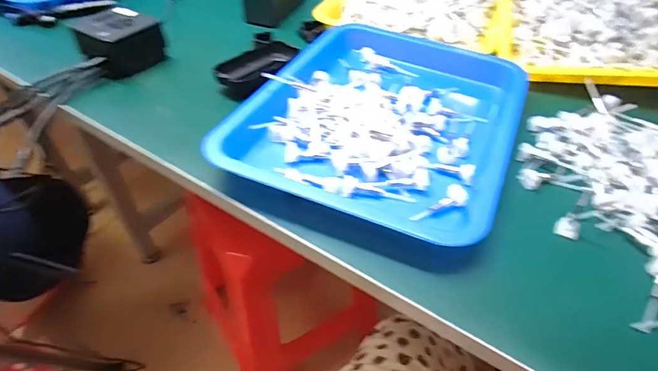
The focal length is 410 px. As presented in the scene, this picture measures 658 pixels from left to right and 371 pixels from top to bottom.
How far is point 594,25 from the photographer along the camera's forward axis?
52.2cm

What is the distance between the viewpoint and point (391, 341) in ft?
1.795

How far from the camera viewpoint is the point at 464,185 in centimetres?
39.0

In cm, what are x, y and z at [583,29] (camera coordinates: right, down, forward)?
(33.7, -20.5, 52.9)

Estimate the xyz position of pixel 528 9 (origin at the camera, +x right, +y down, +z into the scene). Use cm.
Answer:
(29.5, -25.9, 59.8)

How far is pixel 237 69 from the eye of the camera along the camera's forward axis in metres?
0.510

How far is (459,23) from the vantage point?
597mm

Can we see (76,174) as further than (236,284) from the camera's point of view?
Yes

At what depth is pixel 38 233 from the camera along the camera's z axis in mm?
742

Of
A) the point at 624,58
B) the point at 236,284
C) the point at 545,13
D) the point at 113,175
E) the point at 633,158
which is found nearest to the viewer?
the point at 633,158

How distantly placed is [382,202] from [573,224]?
0.171m

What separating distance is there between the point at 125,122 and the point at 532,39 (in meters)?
0.549

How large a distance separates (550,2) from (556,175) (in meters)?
0.322

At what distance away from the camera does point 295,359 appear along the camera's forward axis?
2.921 ft

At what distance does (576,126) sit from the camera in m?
0.434

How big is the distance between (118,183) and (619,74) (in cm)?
109.5

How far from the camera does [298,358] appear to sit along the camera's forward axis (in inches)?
34.99

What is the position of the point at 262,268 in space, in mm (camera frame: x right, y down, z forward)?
(-108, 138, 688)

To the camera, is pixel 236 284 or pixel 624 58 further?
pixel 236 284

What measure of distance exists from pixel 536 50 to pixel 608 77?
0.318 feet

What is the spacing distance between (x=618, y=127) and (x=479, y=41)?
220 millimetres

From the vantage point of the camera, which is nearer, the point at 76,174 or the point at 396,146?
the point at 396,146

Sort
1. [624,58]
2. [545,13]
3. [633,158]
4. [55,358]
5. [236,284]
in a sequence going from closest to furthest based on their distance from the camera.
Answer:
[633,158] → [624,58] → [545,13] → [236,284] → [55,358]
